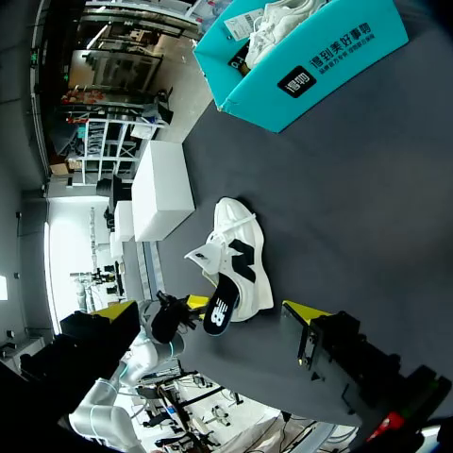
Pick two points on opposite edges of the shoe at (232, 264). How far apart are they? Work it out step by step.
True size: about 22.2 cm
Edge pixels: (214, 222), (253, 314)
Size in pixels = sqrt((253 - 214)^2 + (314 - 222)^2) = 100 px
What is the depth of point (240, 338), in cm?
50.7
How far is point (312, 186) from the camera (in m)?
0.32
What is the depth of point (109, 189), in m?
4.23
